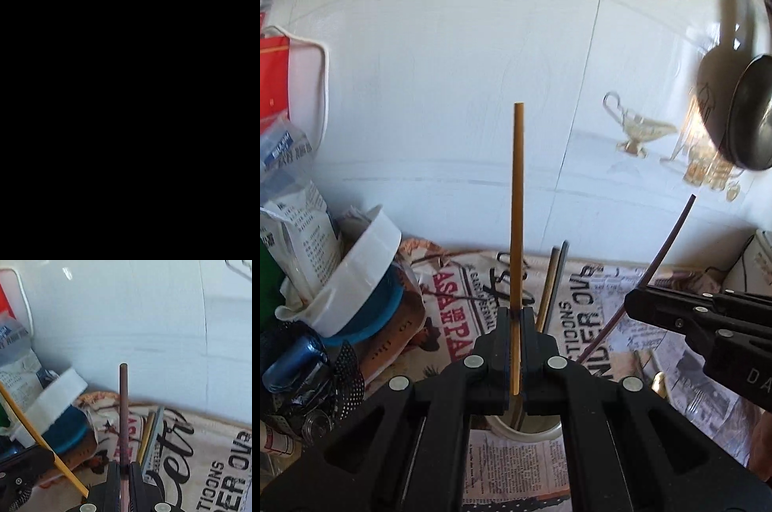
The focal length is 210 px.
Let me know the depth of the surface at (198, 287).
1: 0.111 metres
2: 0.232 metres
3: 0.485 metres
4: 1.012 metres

2

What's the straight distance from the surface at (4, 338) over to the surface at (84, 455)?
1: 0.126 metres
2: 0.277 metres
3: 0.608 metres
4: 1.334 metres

2

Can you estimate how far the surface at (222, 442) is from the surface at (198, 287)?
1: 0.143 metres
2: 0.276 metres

2

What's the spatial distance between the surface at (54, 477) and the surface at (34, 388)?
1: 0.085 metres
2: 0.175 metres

2

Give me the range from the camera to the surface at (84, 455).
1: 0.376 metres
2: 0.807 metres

1

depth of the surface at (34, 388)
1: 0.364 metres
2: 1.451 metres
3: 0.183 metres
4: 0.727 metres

1

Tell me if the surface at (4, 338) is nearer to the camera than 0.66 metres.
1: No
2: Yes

2

